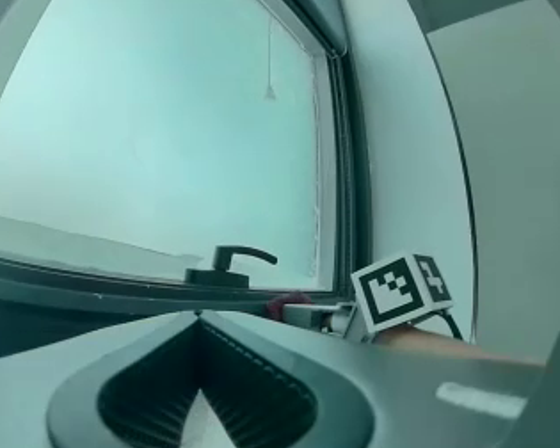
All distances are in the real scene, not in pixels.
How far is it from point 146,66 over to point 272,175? about 0.339 m
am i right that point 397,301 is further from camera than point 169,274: nope
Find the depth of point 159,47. about 0.337 m
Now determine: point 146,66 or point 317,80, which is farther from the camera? point 317,80
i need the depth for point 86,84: about 0.244 m
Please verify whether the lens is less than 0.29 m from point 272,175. nope
